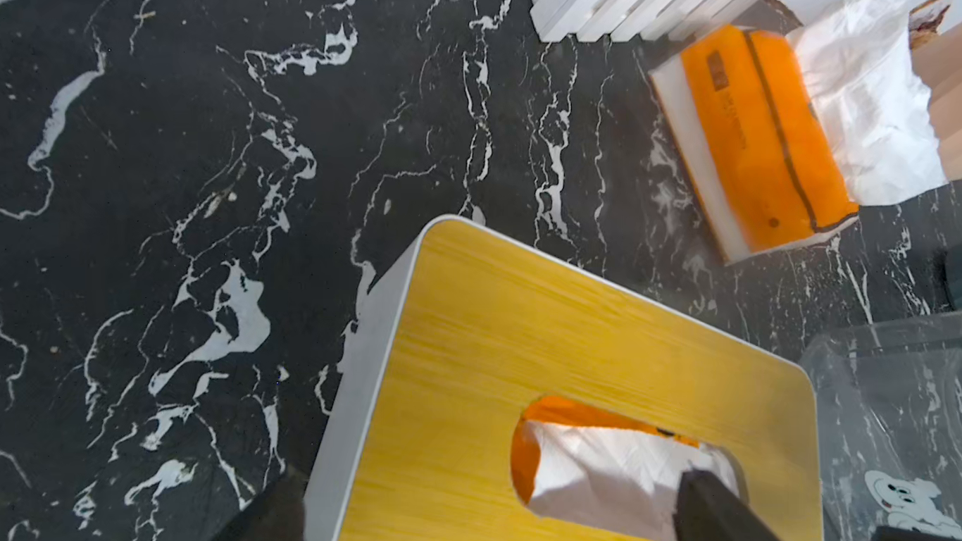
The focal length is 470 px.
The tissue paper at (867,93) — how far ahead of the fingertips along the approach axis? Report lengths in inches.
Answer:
10.0 in
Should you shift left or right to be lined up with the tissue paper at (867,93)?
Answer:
right
